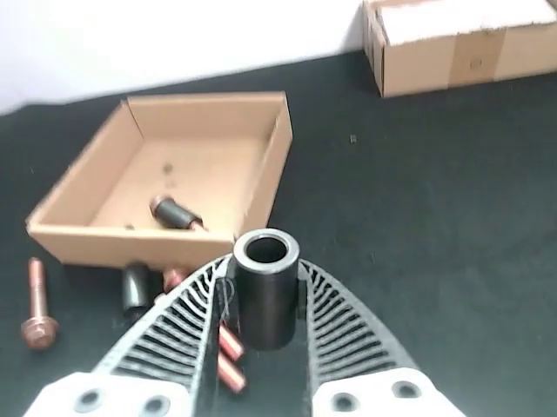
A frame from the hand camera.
The cardboard box at <271, 166> is roughly 16.9cm across.
Measured point to point, the sleeve at <265, 300> and the cardboard box at <271, 166> are 19.1cm apart.
The distance between the lens and the sleeve at <265, 300> is 11.5cm.
The distance from the camera to the cardboard box at <271, 166> is 29.8cm.
